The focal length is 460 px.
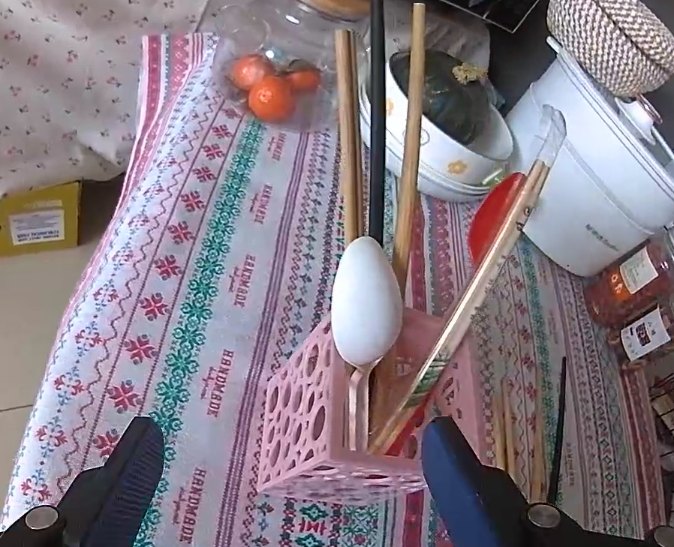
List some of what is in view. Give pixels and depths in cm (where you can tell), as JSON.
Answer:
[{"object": "red spoon", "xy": [494, 216]}, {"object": "white spoon", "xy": [368, 310], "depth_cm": 16.5}, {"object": "pink perforated utensil holder", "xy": [321, 426]}, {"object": "black chopstick", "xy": [375, 100], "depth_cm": 14.8}, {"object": "patterned tablecloth", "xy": [190, 370], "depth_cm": 24.3}]

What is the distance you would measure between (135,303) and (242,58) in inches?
9.80

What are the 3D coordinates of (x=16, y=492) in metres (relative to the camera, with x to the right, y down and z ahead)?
(-0.156, 0.106, 0.167)

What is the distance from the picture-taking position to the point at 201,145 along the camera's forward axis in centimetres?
34.0

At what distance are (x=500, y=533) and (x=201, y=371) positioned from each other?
0.205 m

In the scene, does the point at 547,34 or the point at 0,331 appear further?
the point at 547,34

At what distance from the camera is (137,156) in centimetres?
41.7

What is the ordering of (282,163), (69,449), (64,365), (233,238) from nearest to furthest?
(69,449)
(64,365)
(233,238)
(282,163)

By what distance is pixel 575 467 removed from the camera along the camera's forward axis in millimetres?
349

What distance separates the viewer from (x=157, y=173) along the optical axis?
0.314m

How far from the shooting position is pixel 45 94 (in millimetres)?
426

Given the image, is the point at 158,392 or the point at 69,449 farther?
the point at 158,392

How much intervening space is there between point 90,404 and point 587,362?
1.514ft

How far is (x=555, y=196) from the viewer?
437 millimetres

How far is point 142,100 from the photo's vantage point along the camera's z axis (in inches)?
17.64

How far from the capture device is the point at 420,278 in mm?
375

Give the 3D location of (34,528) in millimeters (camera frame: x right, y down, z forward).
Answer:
(-54, 46, 61)

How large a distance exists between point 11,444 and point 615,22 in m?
0.801
